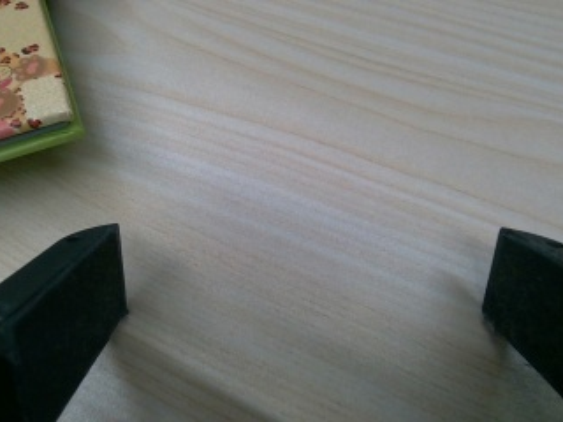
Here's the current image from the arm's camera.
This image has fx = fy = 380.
The point at (307, 392) — depth (inches)? A rough figure will do. Answer: 3
The point at (310, 80) is how far from the point at (90, 136) (inches)? A rough figure will do. Answer: 3
distance from camera to the point at (296, 305) (inches)? A rough figure will do. Answer: 4
Estimate how far from the lens the point at (90, 136) is. Use inches. A rough figure will do. Answer: 5
